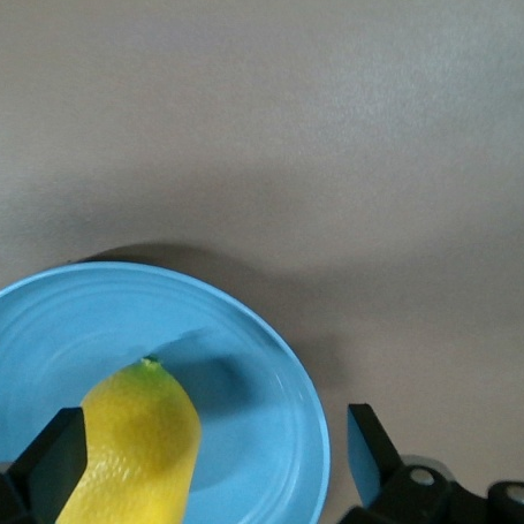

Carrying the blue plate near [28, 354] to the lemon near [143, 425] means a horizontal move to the right in the frame.
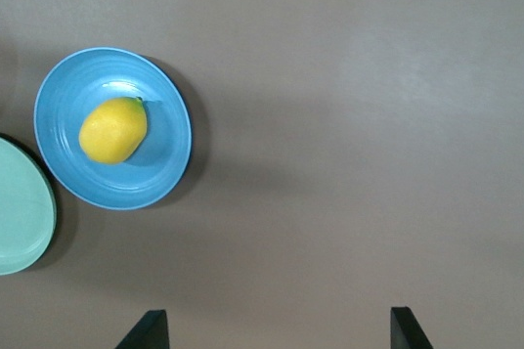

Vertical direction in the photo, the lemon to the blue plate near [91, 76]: up.
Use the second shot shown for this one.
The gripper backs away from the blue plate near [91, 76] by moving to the right.
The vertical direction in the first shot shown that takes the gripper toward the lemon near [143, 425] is down.
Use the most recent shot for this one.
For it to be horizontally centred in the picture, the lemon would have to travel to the right.
